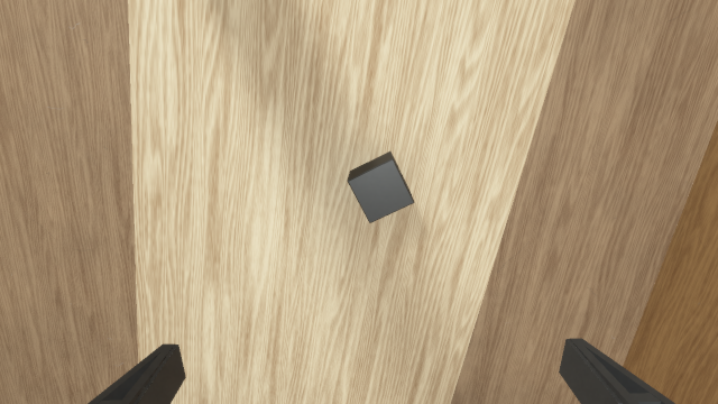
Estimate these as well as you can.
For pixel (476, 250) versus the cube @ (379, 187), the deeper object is pixel (476, 250).
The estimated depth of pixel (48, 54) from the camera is 31.1 cm.
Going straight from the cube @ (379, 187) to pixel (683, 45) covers 28.0 cm.
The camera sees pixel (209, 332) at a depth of 39.0 cm.
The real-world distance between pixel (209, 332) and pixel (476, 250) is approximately 30.6 cm.
